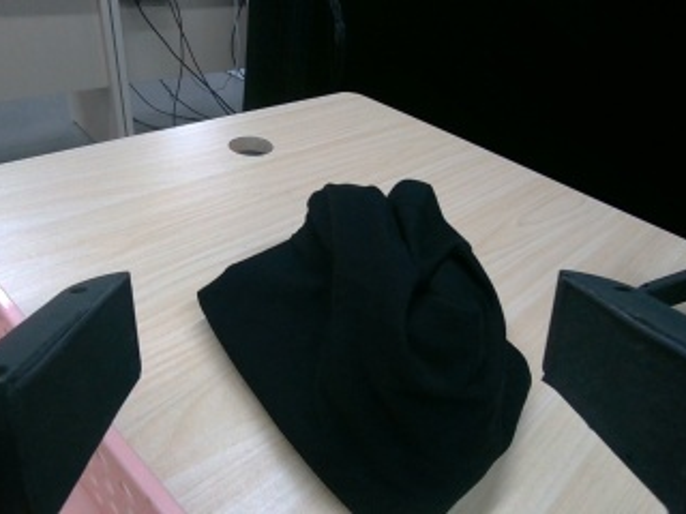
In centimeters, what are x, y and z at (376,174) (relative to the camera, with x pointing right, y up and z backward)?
(3.4, 8.7, -49.8)

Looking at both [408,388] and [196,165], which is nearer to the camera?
[408,388]

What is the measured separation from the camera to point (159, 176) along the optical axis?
1.420 feet

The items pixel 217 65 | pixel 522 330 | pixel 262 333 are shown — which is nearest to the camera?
pixel 262 333

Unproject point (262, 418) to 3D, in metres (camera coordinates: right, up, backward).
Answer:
(-0.044, -0.088, -0.250)

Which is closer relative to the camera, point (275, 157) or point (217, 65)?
point (275, 157)

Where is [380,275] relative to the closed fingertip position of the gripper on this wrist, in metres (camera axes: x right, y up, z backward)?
(0.016, 0.000, -0.094)

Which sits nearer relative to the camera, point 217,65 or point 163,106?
point 217,65

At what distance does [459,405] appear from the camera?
0.19 meters

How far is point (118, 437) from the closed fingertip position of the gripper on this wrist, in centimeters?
9.4

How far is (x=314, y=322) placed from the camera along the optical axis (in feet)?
0.85

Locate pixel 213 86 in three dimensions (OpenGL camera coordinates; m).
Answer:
(-0.544, 0.715, -1.908)

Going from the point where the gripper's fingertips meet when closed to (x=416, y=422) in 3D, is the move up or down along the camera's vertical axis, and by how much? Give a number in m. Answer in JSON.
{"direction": "down", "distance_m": 0.059}

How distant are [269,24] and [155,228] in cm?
125.4

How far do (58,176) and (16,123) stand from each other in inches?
80.23

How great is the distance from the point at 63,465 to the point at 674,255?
52.0 centimetres

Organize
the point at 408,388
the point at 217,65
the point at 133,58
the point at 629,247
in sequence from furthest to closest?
the point at 217,65 > the point at 133,58 > the point at 629,247 > the point at 408,388

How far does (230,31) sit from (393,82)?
0.83 m

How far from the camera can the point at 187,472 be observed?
8.68 inches

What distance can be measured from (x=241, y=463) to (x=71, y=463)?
17.7 centimetres

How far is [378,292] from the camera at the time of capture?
20.2 cm

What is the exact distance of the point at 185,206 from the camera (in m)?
0.40

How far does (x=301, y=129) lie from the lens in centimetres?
56.8

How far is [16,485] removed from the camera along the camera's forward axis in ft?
0.19

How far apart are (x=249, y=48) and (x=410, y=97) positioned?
0.60 m

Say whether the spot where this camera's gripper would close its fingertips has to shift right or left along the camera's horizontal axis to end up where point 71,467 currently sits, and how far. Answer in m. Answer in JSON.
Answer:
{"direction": "left", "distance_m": 0.042}

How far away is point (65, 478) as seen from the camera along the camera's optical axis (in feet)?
0.22
